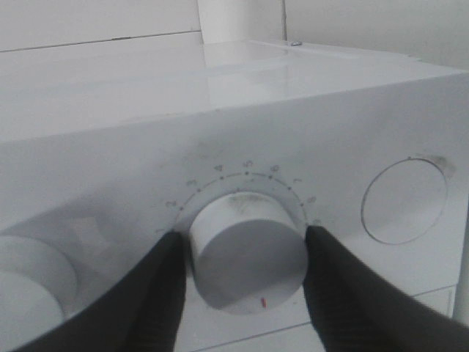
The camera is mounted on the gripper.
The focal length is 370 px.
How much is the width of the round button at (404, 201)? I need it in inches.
About 1.3 inches, judging by the image.

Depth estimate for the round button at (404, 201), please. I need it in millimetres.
Roughly 135 millimetres from the viewpoint.

